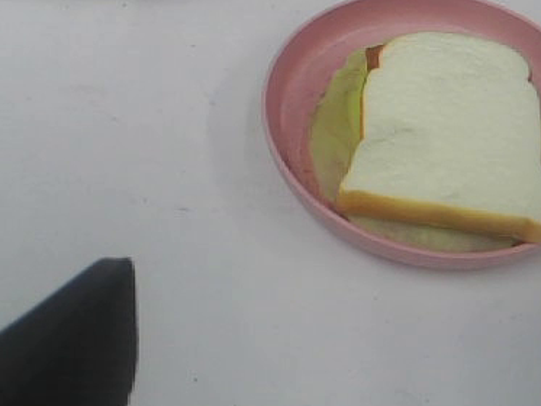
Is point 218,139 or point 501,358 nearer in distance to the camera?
point 501,358

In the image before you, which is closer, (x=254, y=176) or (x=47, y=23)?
(x=254, y=176)

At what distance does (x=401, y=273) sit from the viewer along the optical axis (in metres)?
0.396

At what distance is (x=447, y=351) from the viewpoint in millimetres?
372

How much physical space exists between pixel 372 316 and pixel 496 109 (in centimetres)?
13.3

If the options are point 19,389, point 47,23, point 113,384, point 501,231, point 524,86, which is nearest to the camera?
point 19,389

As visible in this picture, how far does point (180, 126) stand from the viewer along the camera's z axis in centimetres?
45.9

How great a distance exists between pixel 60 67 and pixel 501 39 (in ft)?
0.965

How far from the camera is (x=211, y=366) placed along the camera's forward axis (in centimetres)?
37.3

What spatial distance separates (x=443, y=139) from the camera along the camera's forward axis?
383 mm

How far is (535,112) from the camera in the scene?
39.1cm

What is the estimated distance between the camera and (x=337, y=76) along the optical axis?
448mm

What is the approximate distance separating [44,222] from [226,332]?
0.406 feet

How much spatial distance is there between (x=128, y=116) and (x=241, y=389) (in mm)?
190

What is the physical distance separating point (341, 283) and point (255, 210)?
6.6 centimetres

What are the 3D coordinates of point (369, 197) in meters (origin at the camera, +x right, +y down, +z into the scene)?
(0.050, -0.002, 0.369)

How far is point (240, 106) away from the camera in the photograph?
0.466 meters

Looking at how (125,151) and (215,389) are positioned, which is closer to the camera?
(215,389)

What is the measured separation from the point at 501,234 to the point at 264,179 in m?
0.142

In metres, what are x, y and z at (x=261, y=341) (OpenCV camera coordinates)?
(-0.004, 0.069, 0.379)

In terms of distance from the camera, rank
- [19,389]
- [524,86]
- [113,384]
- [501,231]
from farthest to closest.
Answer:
1. [524,86]
2. [501,231]
3. [113,384]
4. [19,389]

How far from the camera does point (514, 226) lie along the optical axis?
0.361m

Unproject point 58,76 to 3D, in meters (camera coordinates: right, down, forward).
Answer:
(-0.137, -0.084, 0.486)
